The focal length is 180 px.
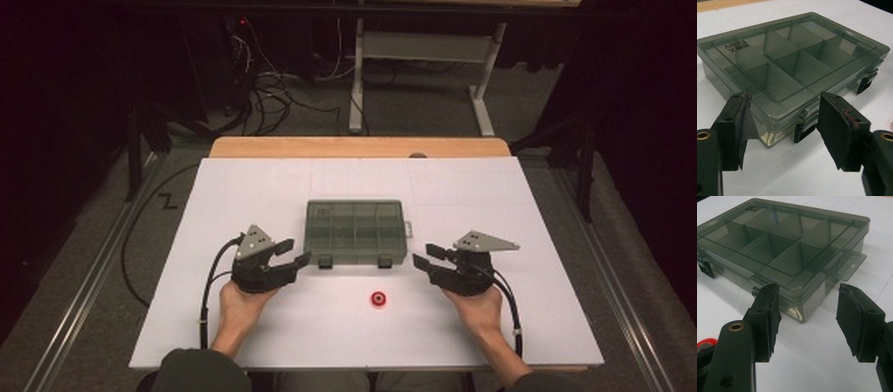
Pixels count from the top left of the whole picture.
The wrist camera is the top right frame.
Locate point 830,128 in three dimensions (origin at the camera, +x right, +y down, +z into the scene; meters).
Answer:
(0.017, 0.015, 0.091)

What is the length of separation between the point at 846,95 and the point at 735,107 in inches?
7.26

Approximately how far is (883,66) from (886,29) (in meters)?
0.186

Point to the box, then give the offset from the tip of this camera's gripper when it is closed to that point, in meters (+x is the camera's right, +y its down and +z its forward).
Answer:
(790, 56), offset (0.002, -0.056, 0.095)

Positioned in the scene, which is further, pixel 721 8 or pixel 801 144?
pixel 721 8

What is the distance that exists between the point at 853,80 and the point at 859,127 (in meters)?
0.139

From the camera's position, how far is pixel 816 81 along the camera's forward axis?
16.7 centimetres

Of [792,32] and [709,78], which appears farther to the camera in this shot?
[792,32]

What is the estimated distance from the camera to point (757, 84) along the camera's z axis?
150 mm

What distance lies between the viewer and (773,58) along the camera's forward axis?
19.6 cm

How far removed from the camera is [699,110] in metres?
0.171

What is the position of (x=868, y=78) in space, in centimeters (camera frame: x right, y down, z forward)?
(8.7, -2.3, 22.9)

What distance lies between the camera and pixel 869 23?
0.455 metres

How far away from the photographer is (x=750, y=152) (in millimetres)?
154

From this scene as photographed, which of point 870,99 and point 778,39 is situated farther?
point 870,99

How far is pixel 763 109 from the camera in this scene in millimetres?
131

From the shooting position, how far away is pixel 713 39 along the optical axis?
0.600 feet

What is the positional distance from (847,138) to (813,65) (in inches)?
5.66
